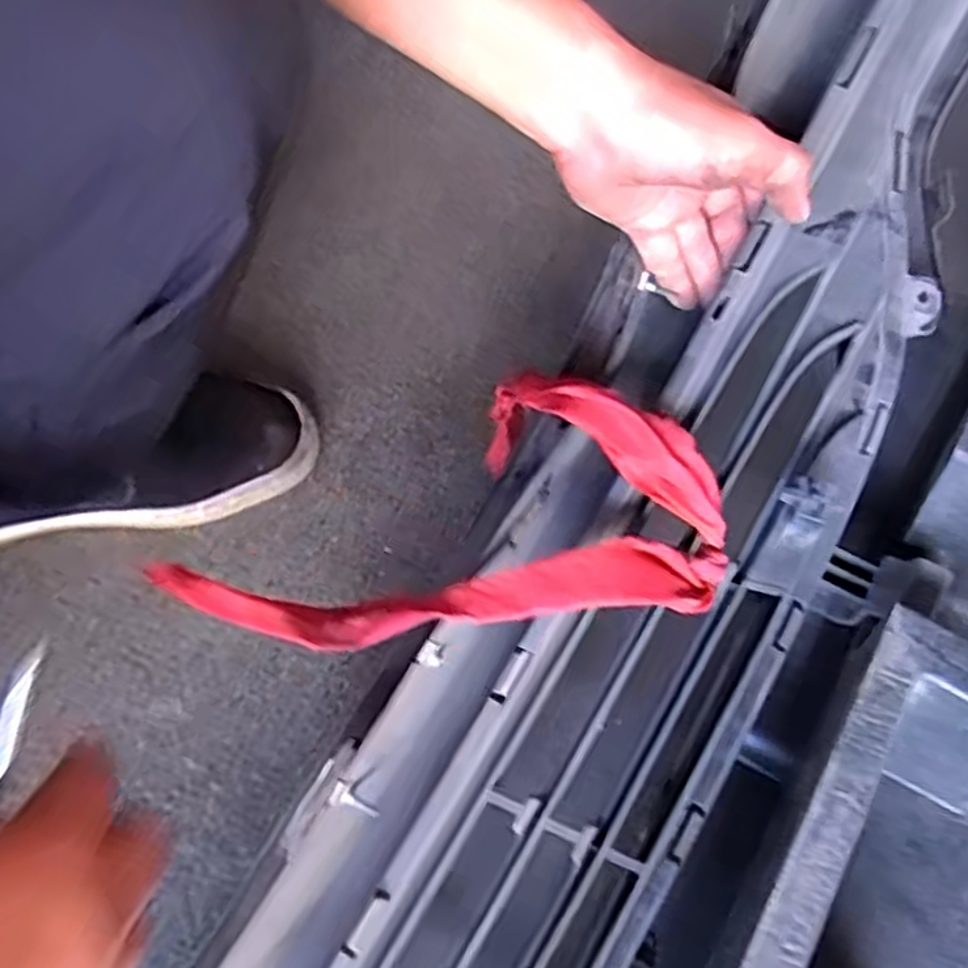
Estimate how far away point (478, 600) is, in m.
0.394
